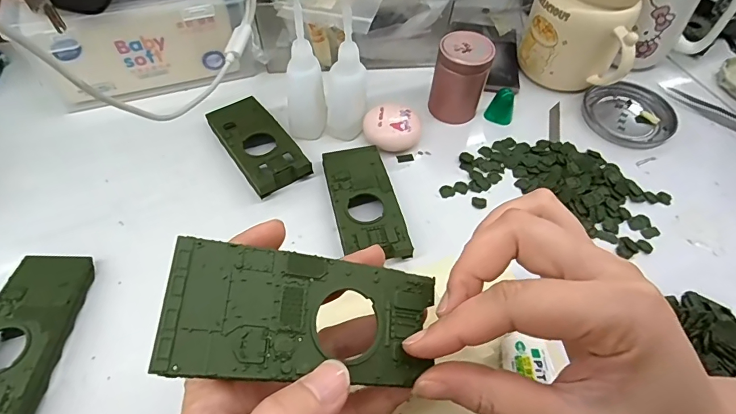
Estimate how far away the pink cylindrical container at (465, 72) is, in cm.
37.2
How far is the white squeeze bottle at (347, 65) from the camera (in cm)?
33.7
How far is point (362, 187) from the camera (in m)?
0.315
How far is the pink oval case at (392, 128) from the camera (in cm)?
36.6
